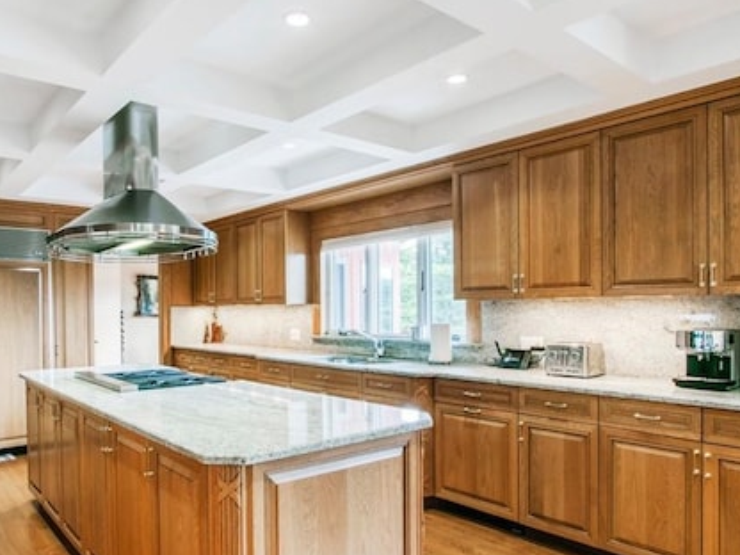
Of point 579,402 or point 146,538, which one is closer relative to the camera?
point 146,538

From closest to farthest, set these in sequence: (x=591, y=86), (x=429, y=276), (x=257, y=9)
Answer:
(x=257, y=9)
(x=591, y=86)
(x=429, y=276)

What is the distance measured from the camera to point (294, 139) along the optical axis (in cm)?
353

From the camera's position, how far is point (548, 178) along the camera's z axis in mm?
3493

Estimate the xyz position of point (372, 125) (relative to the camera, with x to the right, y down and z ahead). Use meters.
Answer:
(0.00, -0.93, 3.65)

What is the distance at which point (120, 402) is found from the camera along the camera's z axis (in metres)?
2.41

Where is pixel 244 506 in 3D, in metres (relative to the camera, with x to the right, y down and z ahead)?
(-0.37, 0.67, 1.63)

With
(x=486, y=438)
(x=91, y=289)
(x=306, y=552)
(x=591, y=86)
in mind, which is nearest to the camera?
(x=306, y=552)

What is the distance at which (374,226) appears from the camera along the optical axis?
4.90 m

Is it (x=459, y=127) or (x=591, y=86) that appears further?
(x=459, y=127)

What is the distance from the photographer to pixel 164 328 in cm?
626

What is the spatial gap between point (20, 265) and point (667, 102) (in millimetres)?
5089

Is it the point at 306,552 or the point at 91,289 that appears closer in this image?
the point at 306,552

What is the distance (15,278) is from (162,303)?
1600 millimetres

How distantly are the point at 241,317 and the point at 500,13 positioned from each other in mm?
4863

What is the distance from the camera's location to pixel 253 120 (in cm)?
309

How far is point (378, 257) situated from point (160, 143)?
1993 mm

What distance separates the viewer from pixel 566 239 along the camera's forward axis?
3417 mm

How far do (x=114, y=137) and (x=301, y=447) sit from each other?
2.14 m

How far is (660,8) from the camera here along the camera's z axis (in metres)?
2.54

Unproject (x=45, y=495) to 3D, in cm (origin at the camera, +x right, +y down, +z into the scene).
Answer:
(-194, 130, 320)

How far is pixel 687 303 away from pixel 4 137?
4.13 m

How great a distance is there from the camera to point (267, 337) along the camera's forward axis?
602cm
